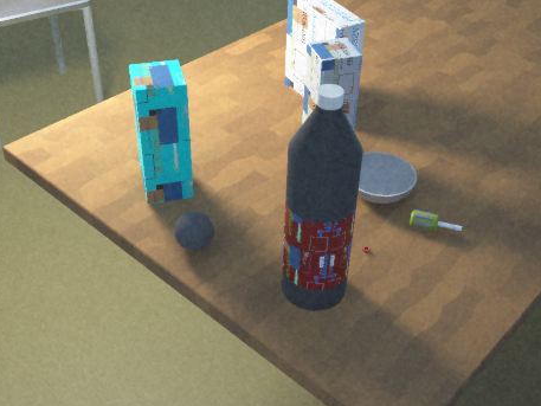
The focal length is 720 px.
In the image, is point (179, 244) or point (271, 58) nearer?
point (179, 244)

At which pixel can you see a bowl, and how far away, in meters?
[385,178], 1.170 meters

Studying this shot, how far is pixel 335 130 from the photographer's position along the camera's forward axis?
0.80 m

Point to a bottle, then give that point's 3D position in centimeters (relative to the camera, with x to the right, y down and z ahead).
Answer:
[321, 204], at (5.9, 0.1, 83.5)

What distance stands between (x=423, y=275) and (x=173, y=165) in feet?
1.31

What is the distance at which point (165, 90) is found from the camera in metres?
0.99

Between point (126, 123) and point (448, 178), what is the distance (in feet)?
1.87

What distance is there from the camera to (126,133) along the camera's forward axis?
4.133 feet

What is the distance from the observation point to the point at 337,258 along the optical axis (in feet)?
2.95

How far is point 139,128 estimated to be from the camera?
40.58 inches

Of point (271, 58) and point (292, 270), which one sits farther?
point (271, 58)

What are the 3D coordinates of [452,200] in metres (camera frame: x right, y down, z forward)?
(0.291, -0.004, 1.136)

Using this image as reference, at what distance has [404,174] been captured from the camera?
45.51 inches

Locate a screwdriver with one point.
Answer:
(430, 221)

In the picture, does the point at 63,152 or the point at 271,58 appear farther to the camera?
the point at 271,58

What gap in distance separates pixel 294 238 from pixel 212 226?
17.0 centimetres

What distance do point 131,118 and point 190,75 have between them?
0.18 metres

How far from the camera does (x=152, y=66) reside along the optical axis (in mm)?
1033

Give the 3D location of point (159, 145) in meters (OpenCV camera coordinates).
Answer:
(-0.162, -0.085, 1.049)

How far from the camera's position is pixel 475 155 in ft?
4.04

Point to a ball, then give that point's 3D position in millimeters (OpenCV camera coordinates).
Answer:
[194,231], at (-105, 39, 998)
